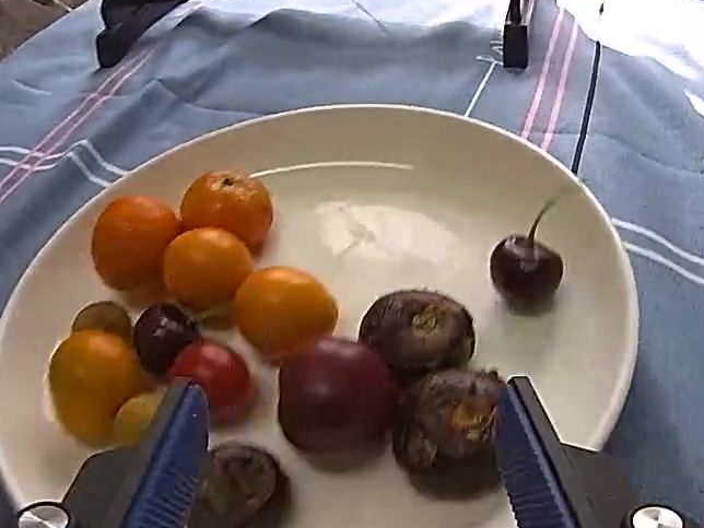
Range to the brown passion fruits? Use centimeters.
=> It's 23.7cm away.
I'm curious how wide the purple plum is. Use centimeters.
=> Probably around 3.8cm.
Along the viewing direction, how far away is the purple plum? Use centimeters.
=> 20.9cm.
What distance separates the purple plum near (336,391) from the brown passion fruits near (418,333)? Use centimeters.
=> It comes to 4.2cm.
